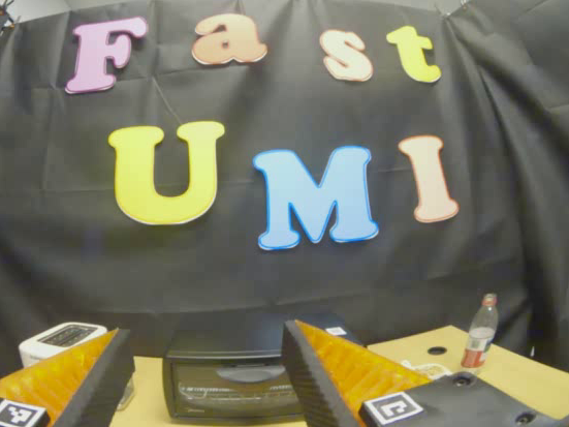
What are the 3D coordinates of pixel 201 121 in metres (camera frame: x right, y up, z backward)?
(-0.261, 0.339, -1.007)

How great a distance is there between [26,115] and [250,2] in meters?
1.09

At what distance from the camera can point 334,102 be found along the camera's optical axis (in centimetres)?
110.4

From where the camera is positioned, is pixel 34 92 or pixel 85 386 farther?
pixel 34 92

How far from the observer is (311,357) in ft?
0.42

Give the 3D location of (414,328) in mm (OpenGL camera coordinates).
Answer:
(461, -438, -1002)

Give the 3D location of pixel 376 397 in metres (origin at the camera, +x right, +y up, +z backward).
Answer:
(0.035, -0.069, -0.092)

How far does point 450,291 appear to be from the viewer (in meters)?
1.04

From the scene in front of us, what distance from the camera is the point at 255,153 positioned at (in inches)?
39.92

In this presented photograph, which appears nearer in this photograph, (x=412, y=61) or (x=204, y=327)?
(x=204, y=327)

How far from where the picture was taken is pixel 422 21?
1.33 meters

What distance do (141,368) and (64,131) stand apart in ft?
2.96

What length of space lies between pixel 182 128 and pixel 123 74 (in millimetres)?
364

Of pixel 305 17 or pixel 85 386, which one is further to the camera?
pixel 305 17

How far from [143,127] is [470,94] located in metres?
1.36

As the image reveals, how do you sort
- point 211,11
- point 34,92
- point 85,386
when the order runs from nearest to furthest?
point 85,386
point 34,92
point 211,11

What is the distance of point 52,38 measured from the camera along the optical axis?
3.048ft

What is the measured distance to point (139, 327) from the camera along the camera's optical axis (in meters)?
0.88

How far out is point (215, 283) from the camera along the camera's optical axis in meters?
0.93

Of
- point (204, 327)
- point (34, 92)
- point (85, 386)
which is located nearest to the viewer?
point (85, 386)

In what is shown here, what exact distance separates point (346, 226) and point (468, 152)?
2.133 feet

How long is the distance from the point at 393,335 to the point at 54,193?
1219 mm

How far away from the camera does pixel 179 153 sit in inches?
38.25
